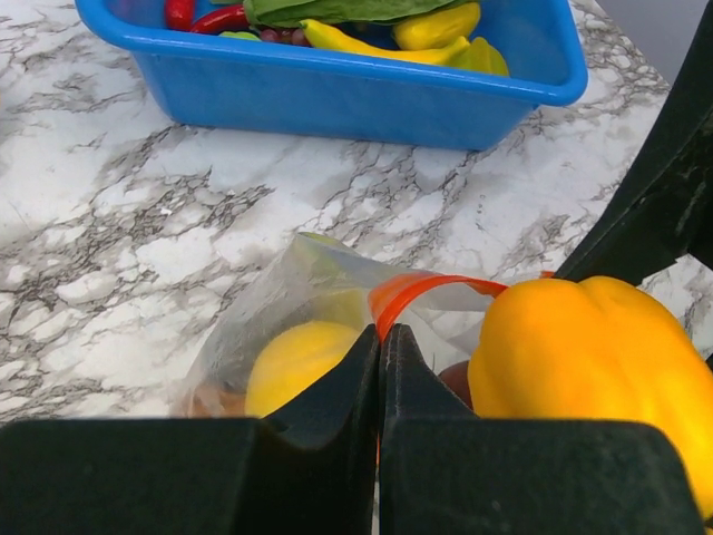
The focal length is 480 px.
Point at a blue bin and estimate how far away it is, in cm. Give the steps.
Pixel: (225, 83)
Edge pixels: (143, 74), (586, 74)
Size in pixels = 586 - 143 = 443 px
Physical size: about 36.2 cm
Depth = focal length * physical size / size in pixels = 480 * 36.2 / 443 = 39.2 cm
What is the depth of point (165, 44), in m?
0.315
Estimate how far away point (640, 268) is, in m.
0.188
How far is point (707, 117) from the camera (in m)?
0.154
